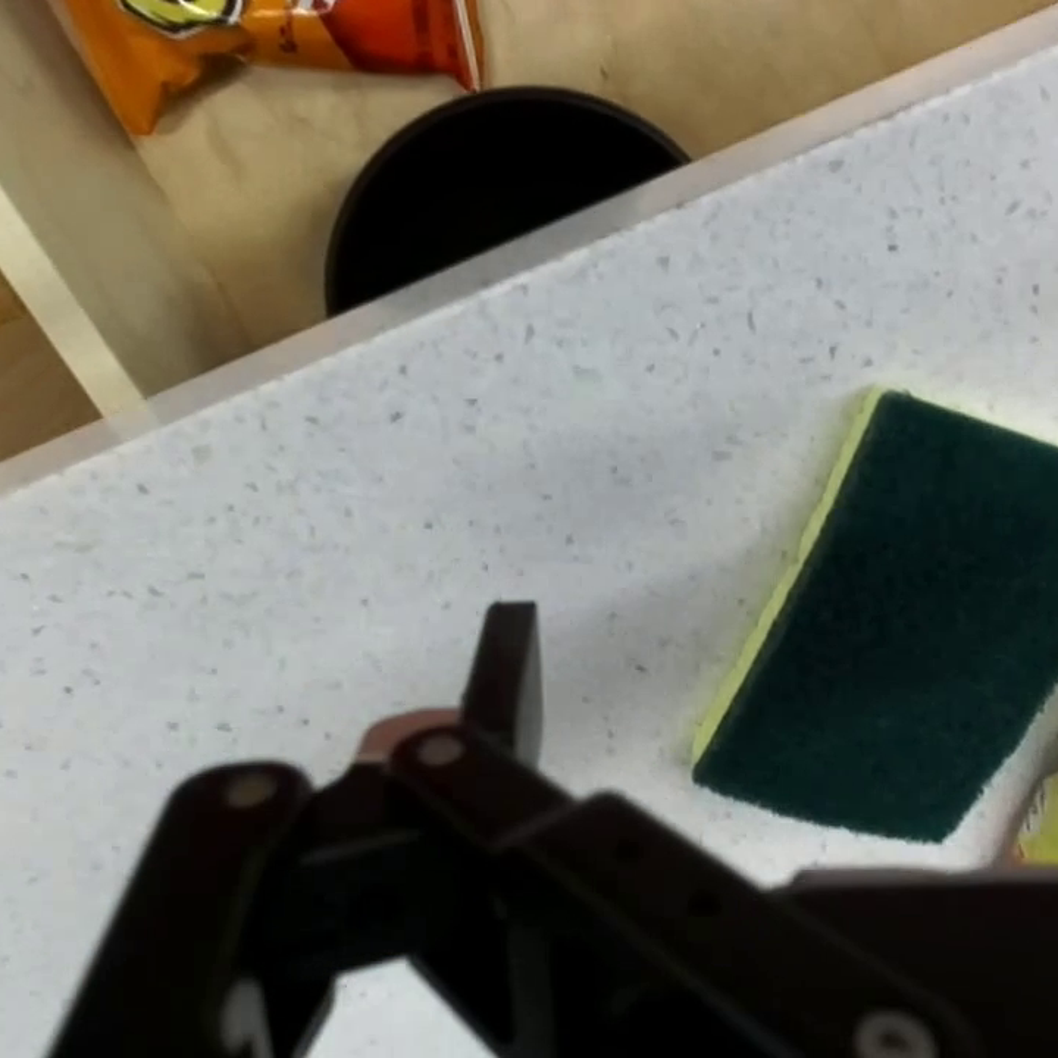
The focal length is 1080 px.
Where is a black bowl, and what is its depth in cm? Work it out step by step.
Pixel: (516, 156)
Endpoints: (332, 235), (623, 109)
Apparent span = √((623 − 332)² + (235 − 109)²) = 317 px
Real span ≈ 8.9 cm
Distance = focal length × real span ÷ apparent span = 1080 × 8.9 ÷ 317 = 30.3 cm
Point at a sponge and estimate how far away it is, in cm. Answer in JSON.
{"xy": [973, 541], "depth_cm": 24.0}
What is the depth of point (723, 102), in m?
0.346
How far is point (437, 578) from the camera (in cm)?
24.8
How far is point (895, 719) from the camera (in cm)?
26.0
